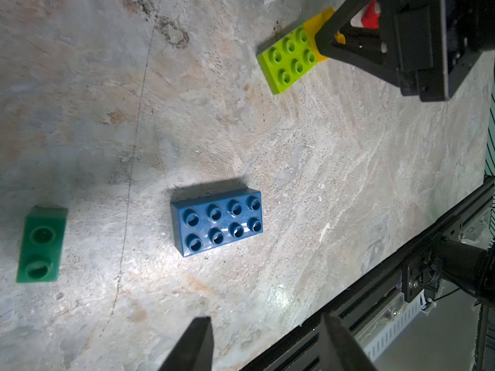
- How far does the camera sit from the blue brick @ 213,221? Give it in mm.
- About 166 millimeters.
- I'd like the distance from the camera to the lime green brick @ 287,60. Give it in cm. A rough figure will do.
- About 20 centimeters.
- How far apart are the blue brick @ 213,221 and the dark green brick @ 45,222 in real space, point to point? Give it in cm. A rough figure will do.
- About 9 centimeters.
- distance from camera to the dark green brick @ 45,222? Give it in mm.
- About 120 millimeters.
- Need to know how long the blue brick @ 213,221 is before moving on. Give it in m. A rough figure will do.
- About 0.06 meters.
